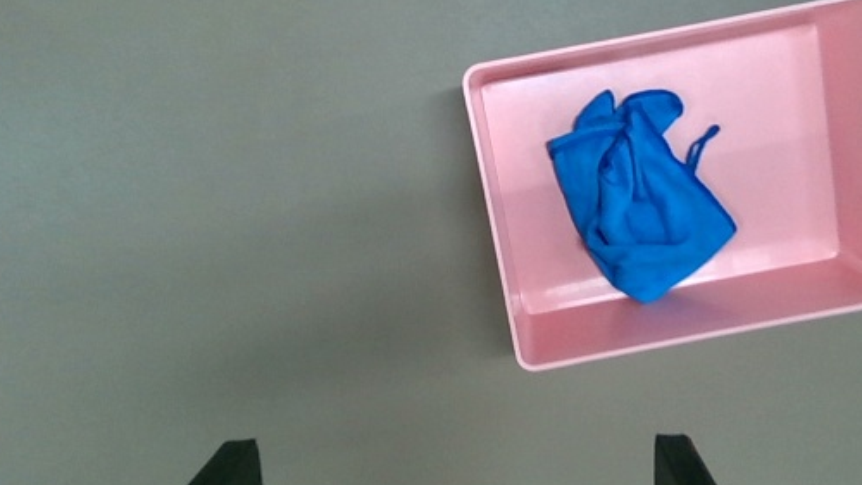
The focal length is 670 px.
From the wrist camera, does the cloth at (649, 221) show up left or right of the gripper?
right
